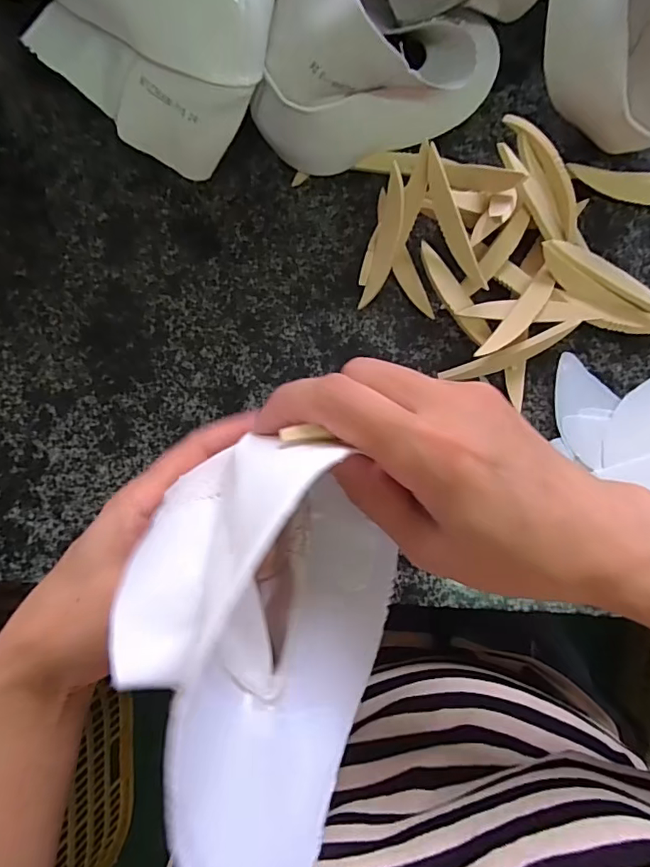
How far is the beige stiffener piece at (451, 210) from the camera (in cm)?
27.9
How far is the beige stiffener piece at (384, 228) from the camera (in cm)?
29.2
